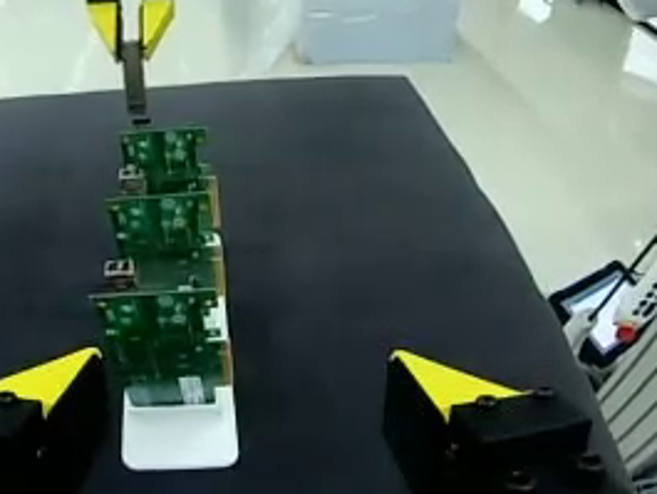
- point (350, 165) or point (457, 130) farther away: point (457, 130)
- nearest pick (point (328, 33), point (635, 88)): point (328, 33)
- closest to lens, point (296, 321) or point (578, 306): point (296, 321)
- camera depth of point (264, 6) (feet): 9
- distance between point (350, 165) and point (264, 6) (feet): 8
- point (328, 33) distance from point (635, 88) (feet): 7
